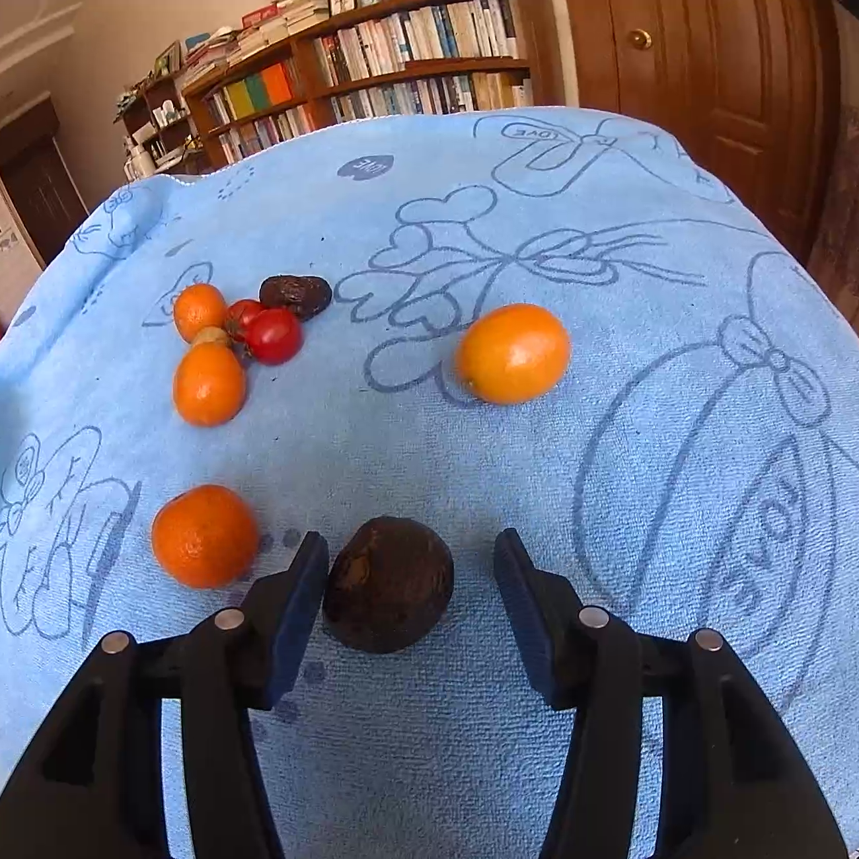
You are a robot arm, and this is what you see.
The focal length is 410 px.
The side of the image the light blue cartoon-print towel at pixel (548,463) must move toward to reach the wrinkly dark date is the left.
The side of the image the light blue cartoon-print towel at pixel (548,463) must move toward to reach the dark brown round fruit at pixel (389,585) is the left.
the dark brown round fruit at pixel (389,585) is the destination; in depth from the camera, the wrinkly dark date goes closer
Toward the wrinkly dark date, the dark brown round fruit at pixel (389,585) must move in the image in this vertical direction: up.
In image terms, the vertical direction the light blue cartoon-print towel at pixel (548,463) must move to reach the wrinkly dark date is up.
